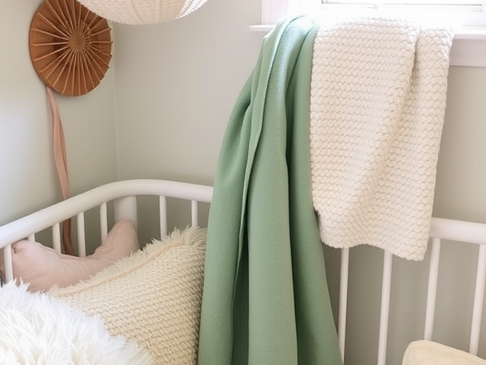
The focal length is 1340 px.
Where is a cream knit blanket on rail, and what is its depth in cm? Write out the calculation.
Position in the image: (377, 131)
Edge pixels: (373, 244), (381, 20)
Size in pixels = √((381 - 373)² + (244 - 20)²) = 224 px
Physical size ≈ 36.0 cm
Depth = focal length · physical size / size in pixels = 1340 · 36.0 / 224 = 215.4 cm
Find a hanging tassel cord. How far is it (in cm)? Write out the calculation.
Position in the image: (61, 169)
Edge pixels: (48, 87), (69, 252)
Size in pixels = √((69 - 48)² + (252 - 87)²) = 166 px
Physical size ≈ 30.8 cm
Depth = focal length · physical size / size in pixels = 1340 · 30.8 / 166 = 248.6 cm
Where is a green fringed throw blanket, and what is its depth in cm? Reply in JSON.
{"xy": [272, 328], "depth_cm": 221.3}
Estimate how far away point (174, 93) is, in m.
2.549
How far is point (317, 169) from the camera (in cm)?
221.5
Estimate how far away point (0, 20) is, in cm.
229.7
